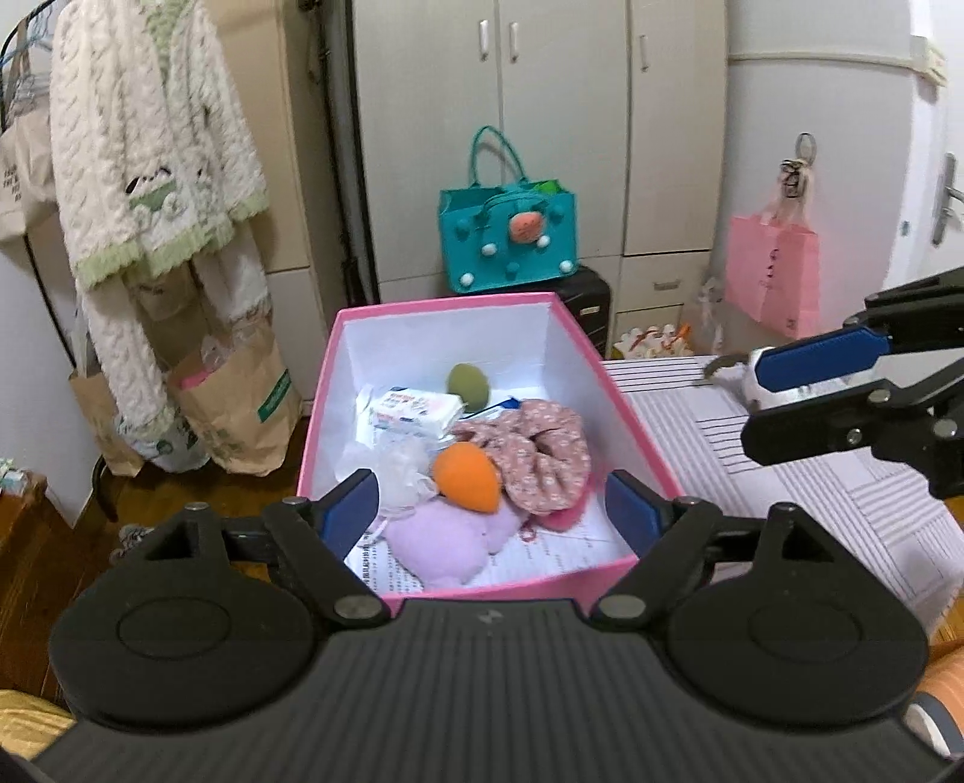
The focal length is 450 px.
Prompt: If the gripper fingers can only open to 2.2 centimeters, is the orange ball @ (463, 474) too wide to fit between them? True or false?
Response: True.

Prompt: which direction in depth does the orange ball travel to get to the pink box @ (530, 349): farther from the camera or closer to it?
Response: farther

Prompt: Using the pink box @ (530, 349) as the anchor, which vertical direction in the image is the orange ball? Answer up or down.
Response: down

